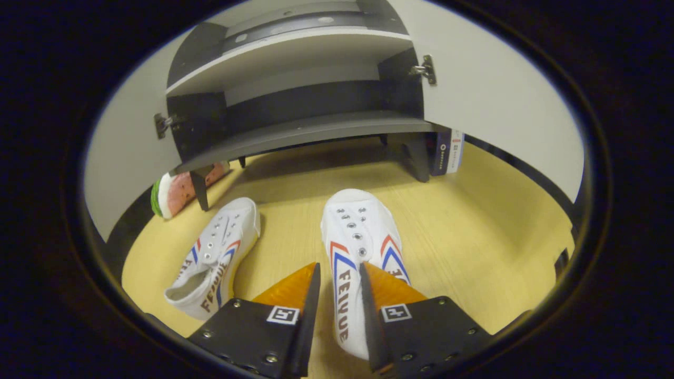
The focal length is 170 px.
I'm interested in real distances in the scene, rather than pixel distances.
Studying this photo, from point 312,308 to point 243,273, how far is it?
14.3cm

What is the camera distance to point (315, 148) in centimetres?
53.0

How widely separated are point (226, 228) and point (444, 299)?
23.9cm

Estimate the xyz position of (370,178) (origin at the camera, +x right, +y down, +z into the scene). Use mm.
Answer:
(66, -35, 334)

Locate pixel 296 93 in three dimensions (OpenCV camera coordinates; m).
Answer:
(-0.128, -0.344, 0.420)

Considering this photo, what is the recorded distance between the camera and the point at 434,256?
0.17m

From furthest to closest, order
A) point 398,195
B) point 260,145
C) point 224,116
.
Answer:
1. point 224,116
2. point 398,195
3. point 260,145

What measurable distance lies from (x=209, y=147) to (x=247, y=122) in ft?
0.61

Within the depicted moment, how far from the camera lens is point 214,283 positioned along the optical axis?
10.5 centimetres

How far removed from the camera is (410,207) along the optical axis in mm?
248

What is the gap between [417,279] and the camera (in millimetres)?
147

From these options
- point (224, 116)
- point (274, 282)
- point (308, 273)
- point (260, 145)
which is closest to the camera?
point (308, 273)

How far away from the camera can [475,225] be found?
191mm

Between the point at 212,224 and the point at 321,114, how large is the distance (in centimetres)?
45.4

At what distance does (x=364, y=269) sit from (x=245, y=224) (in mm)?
163

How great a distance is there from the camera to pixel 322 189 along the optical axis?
316mm

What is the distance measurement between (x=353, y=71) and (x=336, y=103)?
0.14m

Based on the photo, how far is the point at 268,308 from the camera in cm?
6.4

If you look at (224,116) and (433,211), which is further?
(224,116)

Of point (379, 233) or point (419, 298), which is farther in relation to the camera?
point (379, 233)

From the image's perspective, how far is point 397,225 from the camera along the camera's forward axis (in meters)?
0.22

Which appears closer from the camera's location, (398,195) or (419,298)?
(419,298)

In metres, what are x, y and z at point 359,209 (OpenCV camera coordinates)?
(0.025, 0.021, 0.195)
